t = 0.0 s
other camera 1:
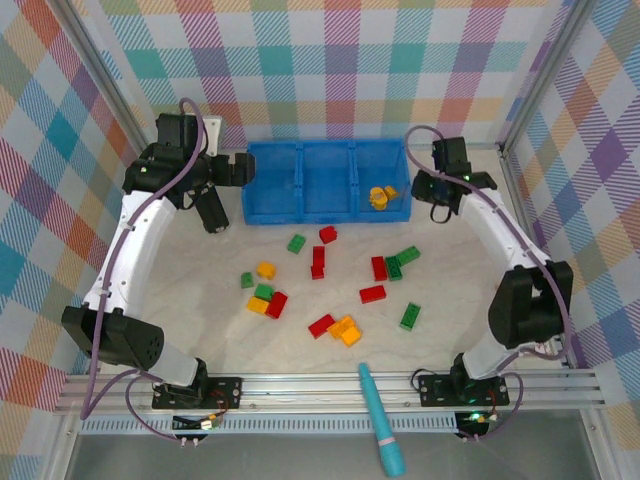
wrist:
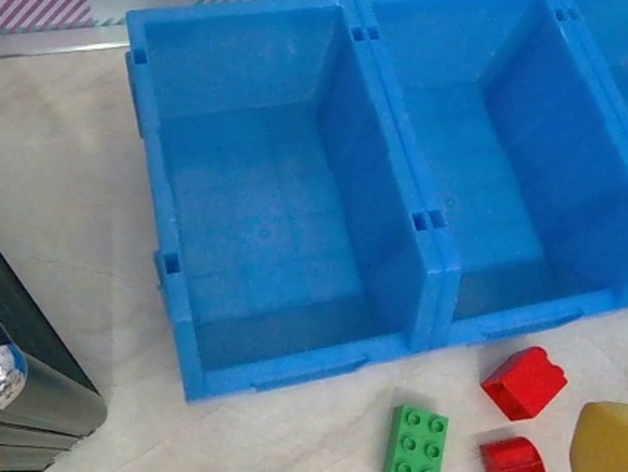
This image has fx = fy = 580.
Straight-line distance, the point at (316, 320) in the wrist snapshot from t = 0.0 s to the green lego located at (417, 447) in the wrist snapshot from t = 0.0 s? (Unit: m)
0.107 m
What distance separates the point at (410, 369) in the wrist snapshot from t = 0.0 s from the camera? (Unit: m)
0.421 m
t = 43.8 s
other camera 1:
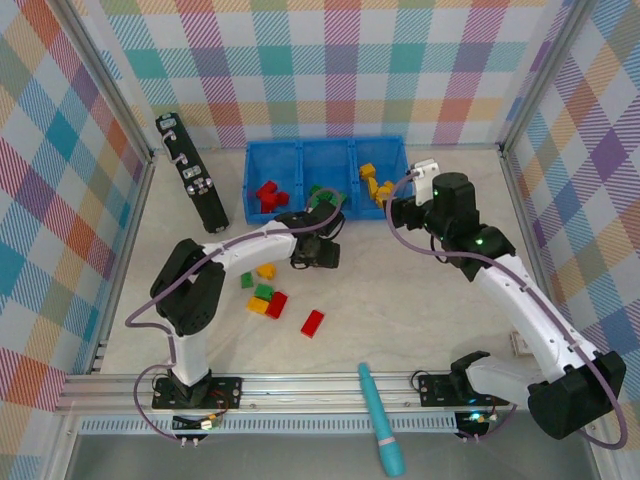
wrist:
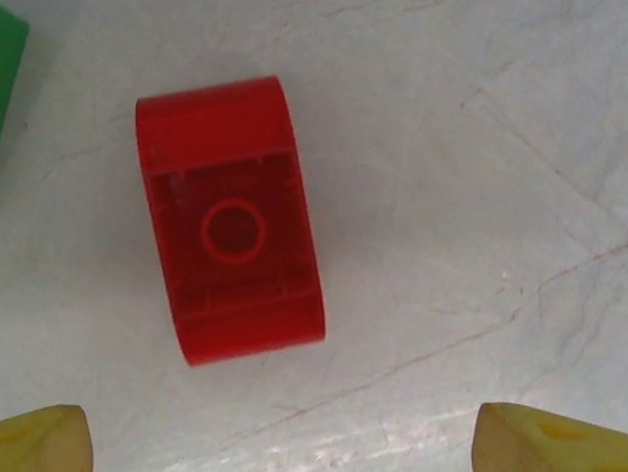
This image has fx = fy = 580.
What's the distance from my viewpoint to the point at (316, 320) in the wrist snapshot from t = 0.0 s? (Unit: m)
0.419 m
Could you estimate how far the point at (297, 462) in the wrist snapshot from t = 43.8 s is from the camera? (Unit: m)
0.151 m
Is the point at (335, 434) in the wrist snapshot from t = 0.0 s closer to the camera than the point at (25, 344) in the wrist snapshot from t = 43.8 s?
no
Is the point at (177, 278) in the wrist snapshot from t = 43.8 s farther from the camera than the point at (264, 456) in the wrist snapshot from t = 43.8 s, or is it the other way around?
the point at (264, 456) in the wrist snapshot from t = 43.8 s
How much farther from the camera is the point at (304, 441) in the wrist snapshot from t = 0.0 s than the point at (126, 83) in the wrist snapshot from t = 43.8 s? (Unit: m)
0.259 m
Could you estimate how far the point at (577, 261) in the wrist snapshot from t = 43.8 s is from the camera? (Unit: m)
0.155 m
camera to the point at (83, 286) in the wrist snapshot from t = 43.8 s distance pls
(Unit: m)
0.137 m
